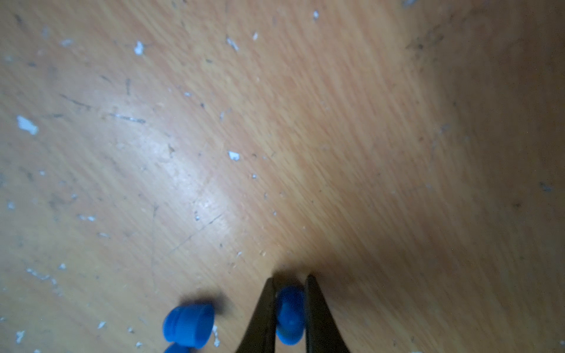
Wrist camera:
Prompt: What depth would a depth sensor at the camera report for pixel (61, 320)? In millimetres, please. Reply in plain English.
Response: Approximately 110 millimetres.

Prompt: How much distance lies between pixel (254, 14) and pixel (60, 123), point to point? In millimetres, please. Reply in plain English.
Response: Roughly 86 millimetres.

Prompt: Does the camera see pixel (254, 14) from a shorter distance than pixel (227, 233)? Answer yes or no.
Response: yes

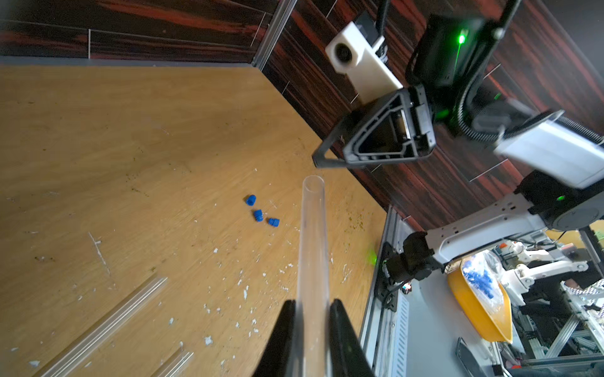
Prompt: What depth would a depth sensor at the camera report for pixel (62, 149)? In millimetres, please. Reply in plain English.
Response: Approximately 295 millimetres.

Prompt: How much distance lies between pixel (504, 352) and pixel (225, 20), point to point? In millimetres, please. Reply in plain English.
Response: Roughly 1358 millimetres.

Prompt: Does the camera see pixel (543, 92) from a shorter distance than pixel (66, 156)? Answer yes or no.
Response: no

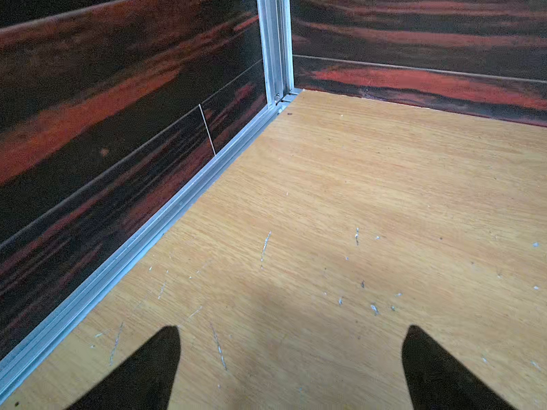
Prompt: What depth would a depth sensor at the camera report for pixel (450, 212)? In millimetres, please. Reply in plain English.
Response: Approximately 216 millimetres.

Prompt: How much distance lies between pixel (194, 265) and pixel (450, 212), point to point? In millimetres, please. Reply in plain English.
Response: Roughly 250 millimetres.

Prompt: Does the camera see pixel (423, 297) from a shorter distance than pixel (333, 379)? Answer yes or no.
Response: no

